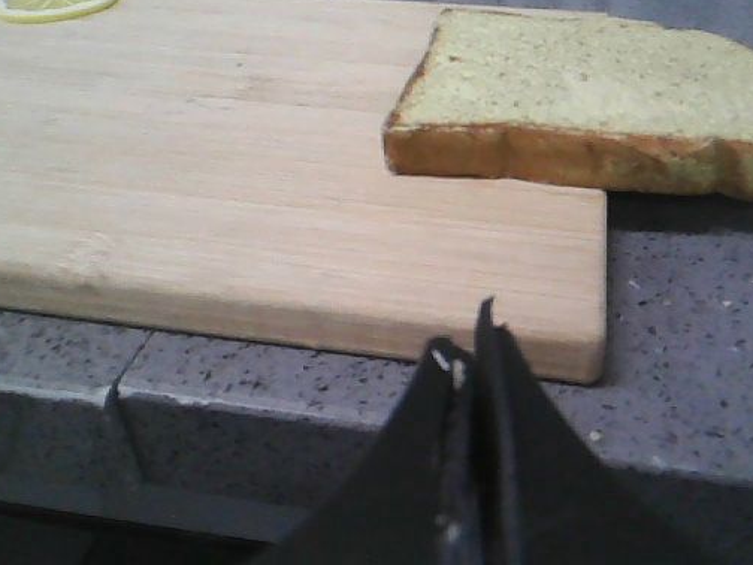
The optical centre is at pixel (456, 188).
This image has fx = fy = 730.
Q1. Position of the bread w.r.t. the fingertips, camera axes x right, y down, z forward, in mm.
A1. (42, -62, 138)

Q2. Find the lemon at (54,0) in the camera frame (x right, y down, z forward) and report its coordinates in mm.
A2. (-204, -95, 377)

